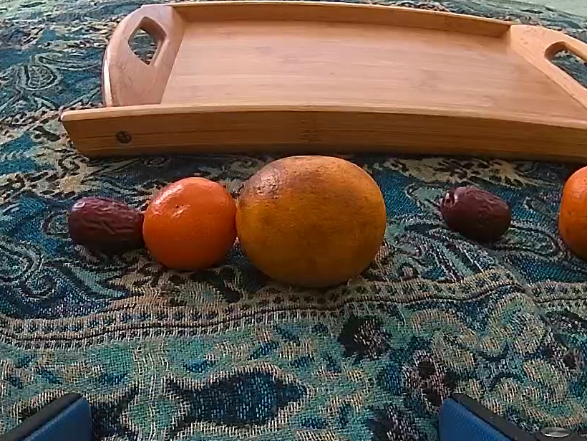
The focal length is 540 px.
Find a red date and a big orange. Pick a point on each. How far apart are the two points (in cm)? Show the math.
Red date: pixel (104, 223), depth: about 19.3 cm
Big orange: pixel (311, 221), depth: about 16.7 cm
Offset across the image: about 7.5 cm
Depth offset = 19.3 - 16.7 = 2.6 cm
Distance = sqrt(offset across the image^2 + depth offset^2) = sqrt(7.5^2 + 2.6^2) = 7.9 cm
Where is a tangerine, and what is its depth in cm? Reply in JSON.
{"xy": [190, 223], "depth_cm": 18.5}
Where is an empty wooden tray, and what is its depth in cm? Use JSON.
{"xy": [343, 68], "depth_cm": 34.5}
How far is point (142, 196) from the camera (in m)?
0.23
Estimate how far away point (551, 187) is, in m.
0.25
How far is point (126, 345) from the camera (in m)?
0.17
